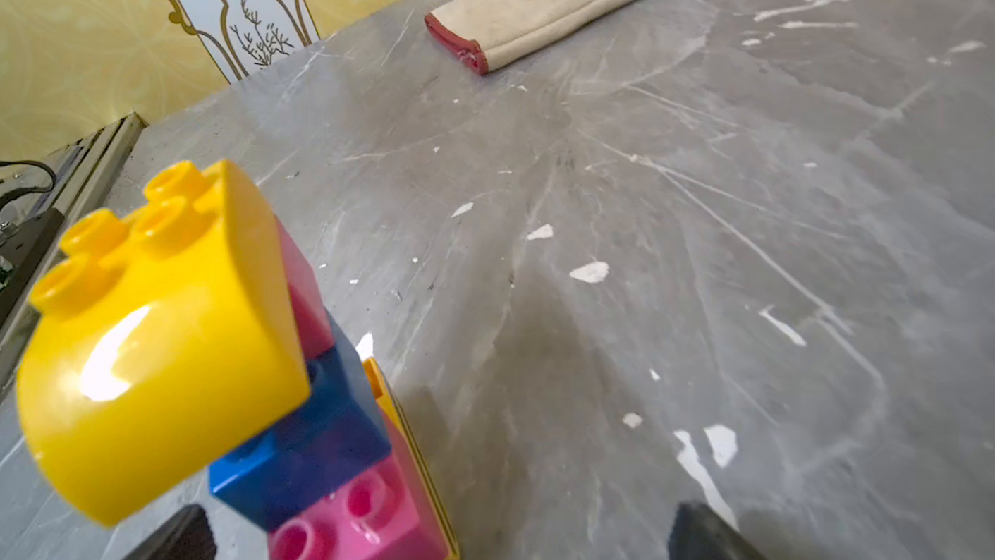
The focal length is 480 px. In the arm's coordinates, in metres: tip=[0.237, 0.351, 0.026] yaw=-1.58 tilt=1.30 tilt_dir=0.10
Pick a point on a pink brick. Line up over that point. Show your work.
Pink brick: pixel (363, 542)
Where the gripper would land: (436, 530)
Error right in the image ≈ -0.012 m
Error up in the image ≈ -0.004 m
Image right, in the arm's axes = (cos(yaw), sin(yaw)) = (cos(-1.58), sin(-1.58)) = (-0.009, -1.000)
Image up, in the arm's axes = (-sin(yaw), cos(yaw)) = (1.000, -0.009)
Move = error right * image right + error up * image up = -0.012 * (-0.009, -1.000) + (-0.004) * (1.000, -0.009) = (-0.004, 0.012) m
Goal = tip + move = (0.237, 0.351) + (-0.004, 0.012) = (0.233, 0.363) m
Distance to move = sqrt((-0.004)^2 + 0.012^2) = 0.013 m
Lined up before the move (within 0.02 m)? 0.013 < 0.02, so yes
